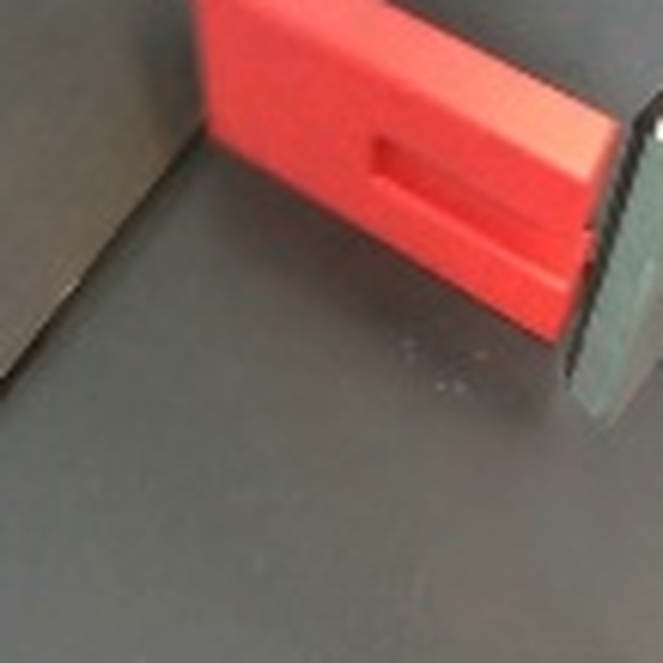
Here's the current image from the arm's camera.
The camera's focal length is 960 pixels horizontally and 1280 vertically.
From the lens, the spot at pixel x=629, y=118 is about 33.3 centimetres away.
The actual distance between the spot at pixel x=331, y=45 and the spot at pixel x=337, y=258 is close to 6.4 centimetres.
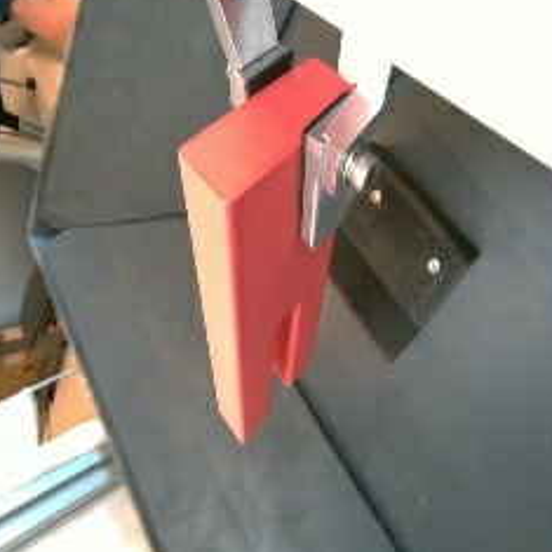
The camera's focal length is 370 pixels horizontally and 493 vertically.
From the lens, the spot at pixel x=76, y=548 is about 44.2 centimetres away.
The actual distance between the spot at pixel x=22, y=207 and the spot at pixel x=212, y=106 is close to 119.7 centimetres.
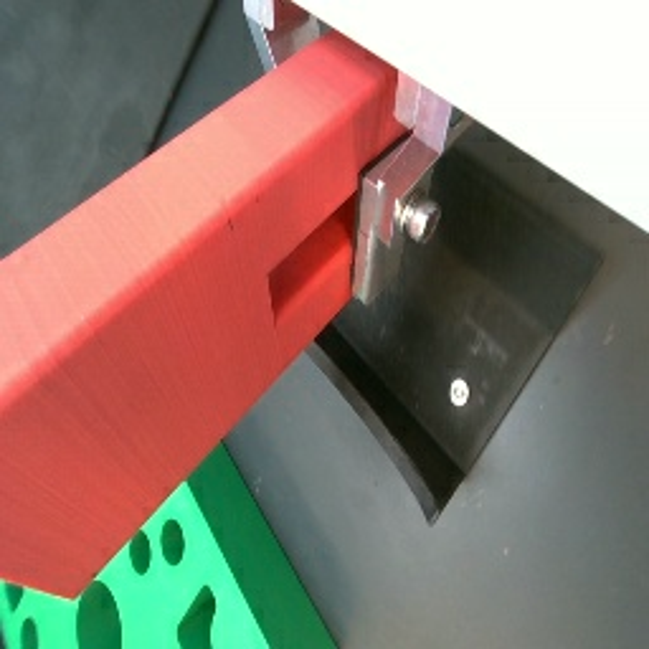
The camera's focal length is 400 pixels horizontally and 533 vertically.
From the lens, the spot at pixel x=599, y=538 is about 18.8 centimetres away.
The actual distance between the spot at pixel x=62, y=44 and the spot at pixel x=406, y=130 is close to 32.7 centimetres.
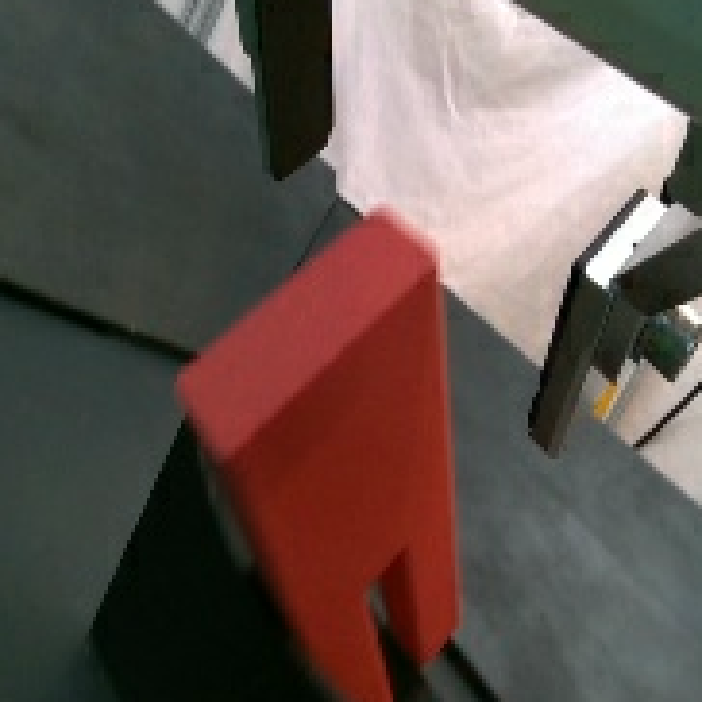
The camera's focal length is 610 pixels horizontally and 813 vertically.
From the lens, the spot at pixel x=657, y=580 is about 38.9 centimetres away.
The actual distance between the spot at pixel x=657, y=580 and the spot at pixel x=302, y=206 is close to 40.1 centimetres.
